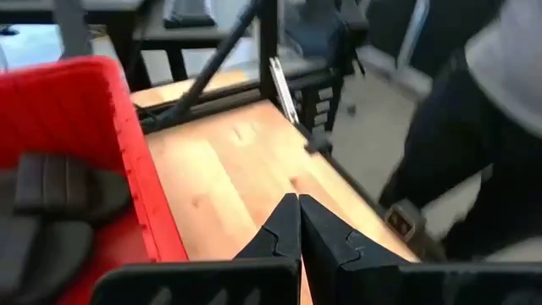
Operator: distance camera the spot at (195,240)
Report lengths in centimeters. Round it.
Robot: The depth is 42 cm.
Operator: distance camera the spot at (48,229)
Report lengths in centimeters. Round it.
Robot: The depth is 34 cm.
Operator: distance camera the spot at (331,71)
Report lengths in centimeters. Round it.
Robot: The depth is 75 cm.
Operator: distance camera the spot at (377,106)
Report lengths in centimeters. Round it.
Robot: The depth is 206 cm.
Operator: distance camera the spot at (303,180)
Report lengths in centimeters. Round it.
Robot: The depth is 50 cm.
